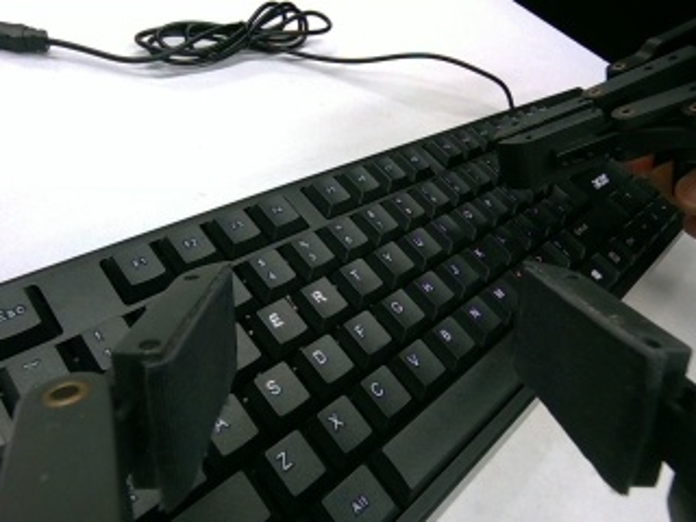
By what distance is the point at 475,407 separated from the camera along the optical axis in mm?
162

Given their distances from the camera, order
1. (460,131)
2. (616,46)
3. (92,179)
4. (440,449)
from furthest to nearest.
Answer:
(616,46), (460,131), (92,179), (440,449)

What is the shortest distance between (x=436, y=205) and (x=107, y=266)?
0.14m

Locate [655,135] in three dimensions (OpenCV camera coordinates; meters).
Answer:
(0.118, -0.048, 0.182)

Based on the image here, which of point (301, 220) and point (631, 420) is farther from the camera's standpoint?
point (301, 220)

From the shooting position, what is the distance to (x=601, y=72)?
479 mm

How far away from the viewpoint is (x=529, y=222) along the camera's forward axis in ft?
0.78

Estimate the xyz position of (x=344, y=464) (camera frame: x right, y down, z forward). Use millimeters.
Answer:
(-1, 59, 136)

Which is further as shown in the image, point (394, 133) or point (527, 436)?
point (394, 133)

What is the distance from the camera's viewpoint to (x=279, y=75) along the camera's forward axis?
0.965 ft

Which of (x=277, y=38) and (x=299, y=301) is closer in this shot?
(x=299, y=301)

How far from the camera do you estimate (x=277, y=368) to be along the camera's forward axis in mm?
145

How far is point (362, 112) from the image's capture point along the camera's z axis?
0.30 meters

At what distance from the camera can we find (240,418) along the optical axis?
0.13 metres

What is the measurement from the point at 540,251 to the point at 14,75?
0.27 m

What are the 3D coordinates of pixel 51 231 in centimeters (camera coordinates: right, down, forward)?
(-11.2, -1.1, 17.5)

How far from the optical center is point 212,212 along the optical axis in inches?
7.00

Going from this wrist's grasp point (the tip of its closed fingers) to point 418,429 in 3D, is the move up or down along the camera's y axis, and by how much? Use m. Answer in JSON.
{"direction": "down", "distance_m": 0.046}

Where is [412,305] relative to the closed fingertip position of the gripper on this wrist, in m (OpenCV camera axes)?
(0.016, 0.009, 0.064)

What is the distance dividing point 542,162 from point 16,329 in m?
0.20

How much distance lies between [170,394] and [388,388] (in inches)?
3.89

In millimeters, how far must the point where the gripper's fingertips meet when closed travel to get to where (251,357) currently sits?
53

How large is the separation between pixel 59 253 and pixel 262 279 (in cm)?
7.7

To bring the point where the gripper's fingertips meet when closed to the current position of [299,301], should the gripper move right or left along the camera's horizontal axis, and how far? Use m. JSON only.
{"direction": "left", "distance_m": 0.025}

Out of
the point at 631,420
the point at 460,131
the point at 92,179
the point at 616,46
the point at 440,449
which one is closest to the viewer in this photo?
the point at 631,420

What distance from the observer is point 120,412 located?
0.06 m

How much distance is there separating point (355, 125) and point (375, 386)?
0.18m
